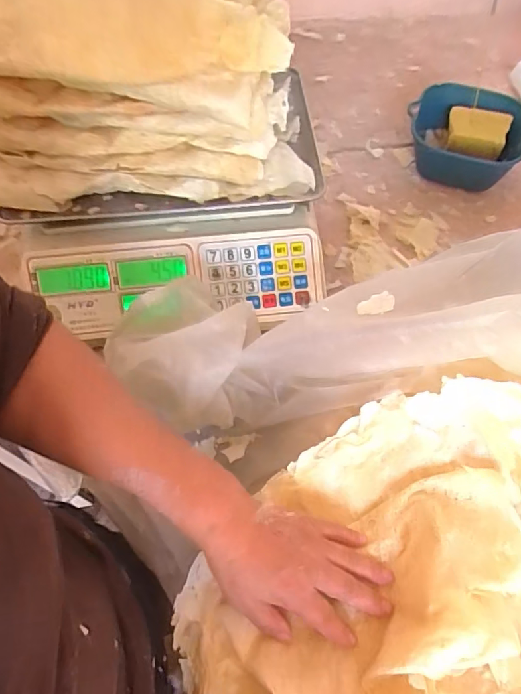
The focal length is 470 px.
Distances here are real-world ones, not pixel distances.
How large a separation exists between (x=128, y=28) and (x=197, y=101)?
0.259 feet

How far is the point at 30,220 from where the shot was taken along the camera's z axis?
20.97 inches

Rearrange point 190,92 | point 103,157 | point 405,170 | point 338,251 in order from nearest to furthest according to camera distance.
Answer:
point 190,92 → point 103,157 → point 338,251 → point 405,170

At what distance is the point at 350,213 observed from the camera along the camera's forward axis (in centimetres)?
63.6

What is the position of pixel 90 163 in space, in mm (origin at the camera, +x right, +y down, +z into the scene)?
(-164, -174, 521)

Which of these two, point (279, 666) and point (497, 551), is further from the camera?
point (497, 551)

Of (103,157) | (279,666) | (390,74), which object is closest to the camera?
(279,666)

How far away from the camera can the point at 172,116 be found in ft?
1.613

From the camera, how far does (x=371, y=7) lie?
2.995 ft

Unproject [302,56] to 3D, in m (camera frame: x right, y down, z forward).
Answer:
(0.074, -0.452, 0.841)

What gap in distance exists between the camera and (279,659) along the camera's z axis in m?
0.324

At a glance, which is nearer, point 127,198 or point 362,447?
point 362,447

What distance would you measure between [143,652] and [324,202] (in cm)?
55.7

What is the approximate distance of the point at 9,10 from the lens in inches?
18.65

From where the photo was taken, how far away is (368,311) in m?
0.412

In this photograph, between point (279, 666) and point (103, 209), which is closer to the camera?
point (279, 666)

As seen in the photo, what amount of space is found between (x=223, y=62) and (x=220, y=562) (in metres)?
0.405

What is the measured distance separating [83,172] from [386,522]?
0.450m

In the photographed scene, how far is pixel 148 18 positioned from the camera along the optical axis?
0.472 m

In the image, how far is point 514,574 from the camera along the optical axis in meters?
0.345

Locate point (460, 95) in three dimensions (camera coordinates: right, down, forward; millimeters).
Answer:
(269, -324, 668)

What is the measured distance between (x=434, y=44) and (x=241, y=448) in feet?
2.575

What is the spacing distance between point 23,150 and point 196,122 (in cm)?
16.7
